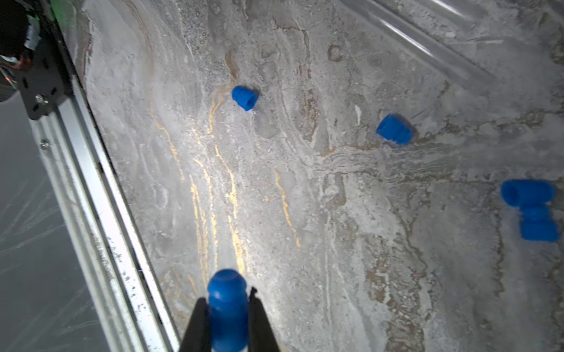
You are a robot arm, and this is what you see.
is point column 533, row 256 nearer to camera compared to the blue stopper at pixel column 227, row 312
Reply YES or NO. NO
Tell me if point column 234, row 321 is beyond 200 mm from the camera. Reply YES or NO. NO
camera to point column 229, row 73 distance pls 236 mm
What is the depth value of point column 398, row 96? 217 mm
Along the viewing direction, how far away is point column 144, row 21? 247 mm
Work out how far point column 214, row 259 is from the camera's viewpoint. 247 mm
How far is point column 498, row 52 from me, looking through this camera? 208 mm
